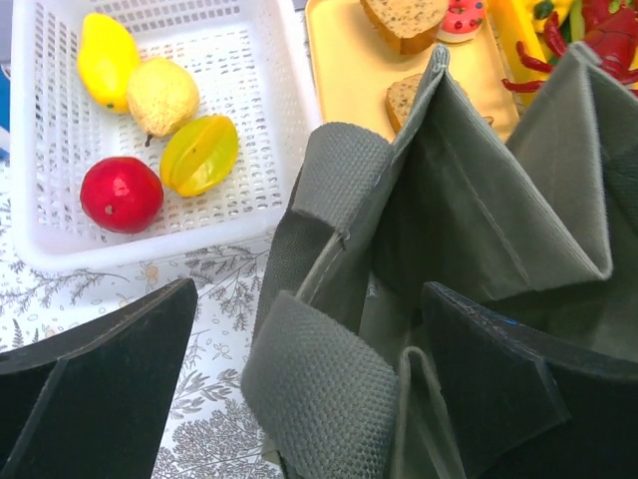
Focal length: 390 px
camera proximity the point at x=495, y=376 vs the point at x=21, y=81 = The point at x=495, y=376.
camera proximity the point at x=111, y=327 vs the point at x=59, y=62 = The point at x=111, y=327.
camera proximity the point at x=319, y=385 vs the point at x=364, y=98 = The point at x=319, y=385.
measured distance the point at x=319, y=385 to the point at x=59, y=62 = 46.8 cm.
real distance the point at x=587, y=34 to the point at x=495, y=376 = 43.2 cm.
the point at x=587, y=34 camera distance = 37.6 cm.
measured distance the point at x=111, y=327 to the point at x=364, y=98 = 42.3 cm.
